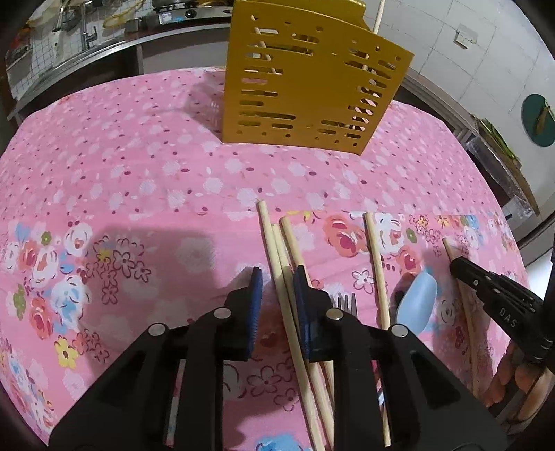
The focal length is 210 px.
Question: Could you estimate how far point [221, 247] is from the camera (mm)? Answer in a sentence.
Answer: It's 132 mm away.

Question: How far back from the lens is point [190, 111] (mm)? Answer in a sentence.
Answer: The camera is 201 mm from point [190, 111].

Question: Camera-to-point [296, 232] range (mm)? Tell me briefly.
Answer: 148 mm, roughly.

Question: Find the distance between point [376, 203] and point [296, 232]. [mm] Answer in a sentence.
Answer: It's about 86 mm.

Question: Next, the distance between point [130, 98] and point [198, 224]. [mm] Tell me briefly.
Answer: Just about 235 mm.

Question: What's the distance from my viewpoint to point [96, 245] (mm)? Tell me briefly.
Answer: About 110 mm.

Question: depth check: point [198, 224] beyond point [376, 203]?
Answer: nope

